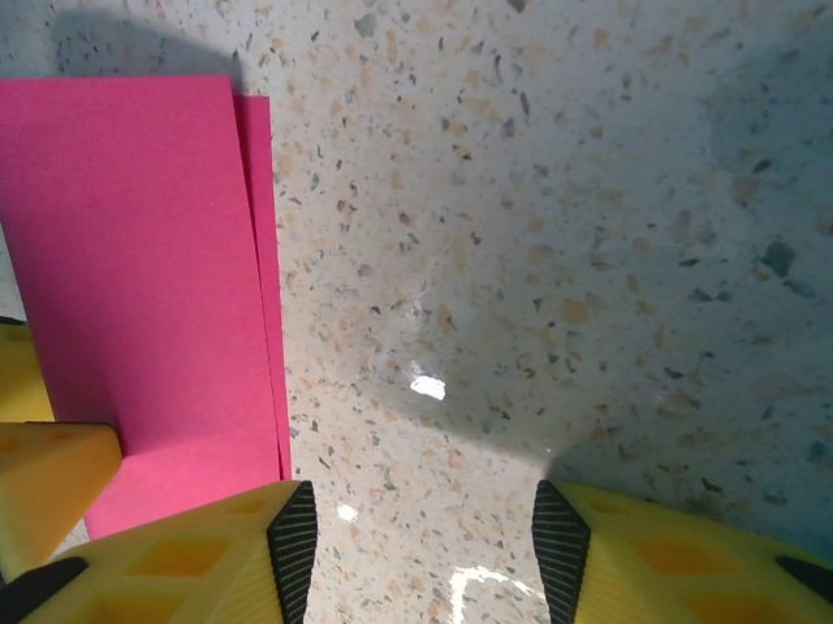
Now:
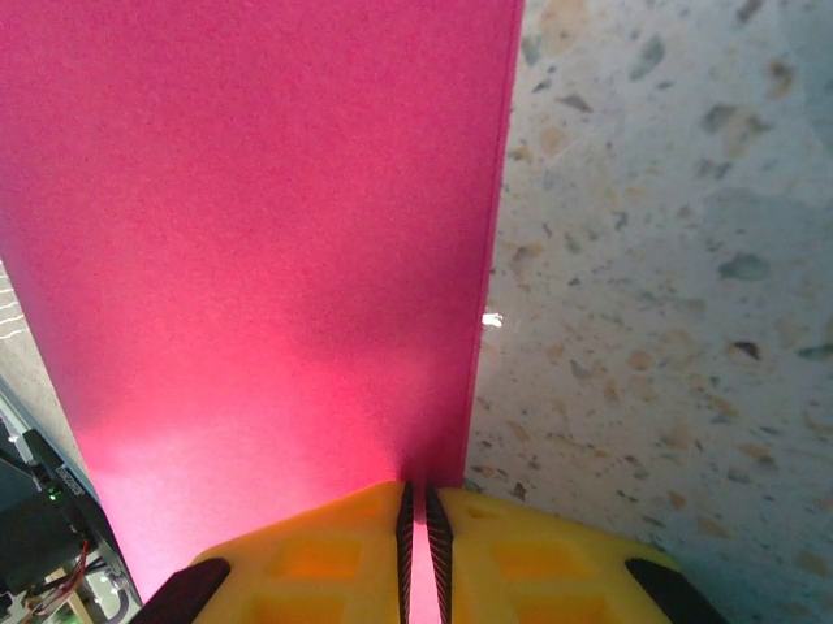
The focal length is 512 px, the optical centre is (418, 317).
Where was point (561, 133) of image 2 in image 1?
[293, 214]
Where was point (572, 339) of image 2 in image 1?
[317, 320]
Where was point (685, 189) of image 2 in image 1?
[338, 236]
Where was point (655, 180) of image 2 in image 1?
[328, 233]
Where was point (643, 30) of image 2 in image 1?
[311, 170]
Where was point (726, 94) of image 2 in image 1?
[341, 196]
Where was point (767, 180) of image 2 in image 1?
[361, 230]
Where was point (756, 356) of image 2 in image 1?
[379, 313]
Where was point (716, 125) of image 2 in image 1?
[341, 208]
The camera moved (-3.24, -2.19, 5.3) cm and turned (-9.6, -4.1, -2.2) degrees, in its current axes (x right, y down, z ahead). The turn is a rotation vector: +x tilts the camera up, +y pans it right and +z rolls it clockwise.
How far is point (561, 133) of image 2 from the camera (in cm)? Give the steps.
In image 1: (293, 214)
Lens distortion: small
Corrected for the turn = (293, 214) rotated by (9.6, 4.1, 2.2) degrees = (332, 119)
Disparity in x = 332 − 561 = -229 px
Pixels from centre = 332 − 418 = -86 px
Depth = (focal length × move right − pixels from centre × move ahead) / disparity = (512 × (-3.24) − (-86) × 5.3) / (-229) = (-1658.88 − (-455.8)) / (-229) = -1203.08 / (-229) = 5.3 cm
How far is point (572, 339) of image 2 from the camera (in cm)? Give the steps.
In image 1: (317, 320)
Lens distortion: small
Corrected for the turn = (317, 320) rotated by (9.6, 4.1, 2.2) degrees = (355, 231)
Disparity in x = 355 − 572 = -217 px
Pixels from centre = 355 − 418 = -63 px
Depth = (focal length × move right − pixels from centre × move ahead) / disparity = (512 × (-3.24) − (-63) × 5.3) / (-217) = (-1658.88 − (-333.9)) / (-217) = -1324.98 / (-217) = 6.1 cm
